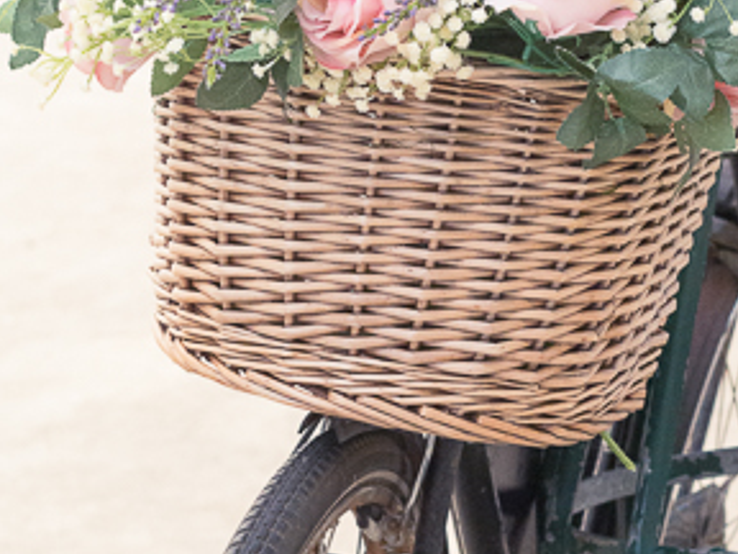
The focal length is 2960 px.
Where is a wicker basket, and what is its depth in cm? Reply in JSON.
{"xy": [421, 260], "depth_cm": 192.7}
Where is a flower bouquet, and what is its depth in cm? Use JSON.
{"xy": [447, 1], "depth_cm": 183.6}
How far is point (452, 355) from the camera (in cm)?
194.6
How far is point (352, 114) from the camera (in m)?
1.928
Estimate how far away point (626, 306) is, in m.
2.003
